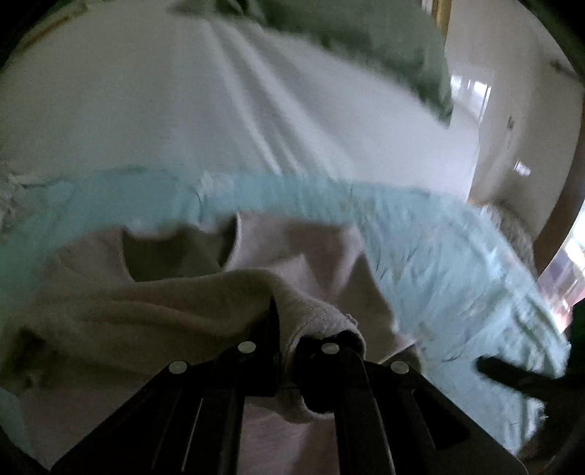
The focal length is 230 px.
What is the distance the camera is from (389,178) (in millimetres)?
491

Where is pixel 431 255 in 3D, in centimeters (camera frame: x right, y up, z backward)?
(25.6, -1.6, -34.9)

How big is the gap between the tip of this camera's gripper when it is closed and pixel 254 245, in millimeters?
165

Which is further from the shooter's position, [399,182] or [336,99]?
[399,182]

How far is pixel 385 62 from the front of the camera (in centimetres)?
33.1

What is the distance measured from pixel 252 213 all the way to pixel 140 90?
0.875 feet

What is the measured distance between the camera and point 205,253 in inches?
10.08

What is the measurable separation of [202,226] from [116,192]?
177 mm

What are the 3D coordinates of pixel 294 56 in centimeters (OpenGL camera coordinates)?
(1.0, 32.2, -28.6)

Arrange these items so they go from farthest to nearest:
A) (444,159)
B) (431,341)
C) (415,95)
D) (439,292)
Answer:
(444,159) > (415,95) > (439,292) > (431,341)

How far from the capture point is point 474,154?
571mm

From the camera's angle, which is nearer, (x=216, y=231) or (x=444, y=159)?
(x=216, y=231)

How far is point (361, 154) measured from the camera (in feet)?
1.429

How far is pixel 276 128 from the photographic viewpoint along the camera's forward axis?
349 millimetres

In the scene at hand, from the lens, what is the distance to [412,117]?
0.430 metres

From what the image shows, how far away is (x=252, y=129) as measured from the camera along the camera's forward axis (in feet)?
1.102

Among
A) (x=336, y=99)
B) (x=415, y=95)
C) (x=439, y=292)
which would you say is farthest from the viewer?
(x=415, y=95)

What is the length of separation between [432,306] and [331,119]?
1.188ft

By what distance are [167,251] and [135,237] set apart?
0.058 meters

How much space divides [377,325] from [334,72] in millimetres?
419

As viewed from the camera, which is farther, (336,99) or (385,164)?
(385,164)

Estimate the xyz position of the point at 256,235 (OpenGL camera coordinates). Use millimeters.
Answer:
(-43, 14, -298)

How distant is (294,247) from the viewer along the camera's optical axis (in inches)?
11.49

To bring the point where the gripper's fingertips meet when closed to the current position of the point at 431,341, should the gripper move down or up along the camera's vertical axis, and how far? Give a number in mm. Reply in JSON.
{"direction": "down", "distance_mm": 85}

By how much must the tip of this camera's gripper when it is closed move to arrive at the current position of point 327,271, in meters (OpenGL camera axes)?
(0.047, 0.004, -0.141)

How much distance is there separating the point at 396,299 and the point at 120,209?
1.364 feet

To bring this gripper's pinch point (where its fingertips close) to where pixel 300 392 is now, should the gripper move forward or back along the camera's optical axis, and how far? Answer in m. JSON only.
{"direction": "back", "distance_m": 0.048}
